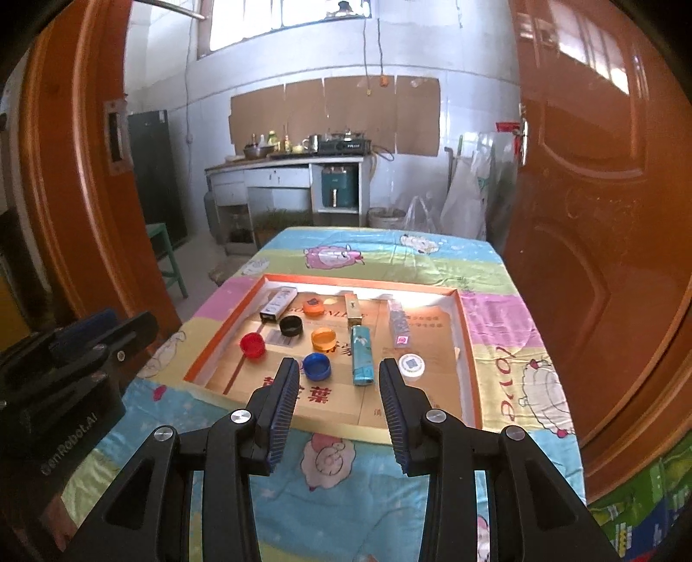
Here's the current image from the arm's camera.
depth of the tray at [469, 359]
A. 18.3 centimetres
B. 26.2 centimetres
B
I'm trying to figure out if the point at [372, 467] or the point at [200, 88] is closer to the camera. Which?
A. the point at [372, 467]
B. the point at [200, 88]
A
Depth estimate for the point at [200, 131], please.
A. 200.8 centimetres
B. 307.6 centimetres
A
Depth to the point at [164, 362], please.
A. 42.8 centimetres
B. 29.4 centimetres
B
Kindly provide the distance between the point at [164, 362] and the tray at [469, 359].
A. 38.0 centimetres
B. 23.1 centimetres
A
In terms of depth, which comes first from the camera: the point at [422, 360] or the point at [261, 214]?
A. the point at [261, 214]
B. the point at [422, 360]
B
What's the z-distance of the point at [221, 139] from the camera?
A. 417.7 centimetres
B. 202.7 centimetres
B
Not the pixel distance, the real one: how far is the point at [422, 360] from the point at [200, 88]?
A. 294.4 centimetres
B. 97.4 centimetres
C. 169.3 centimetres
A
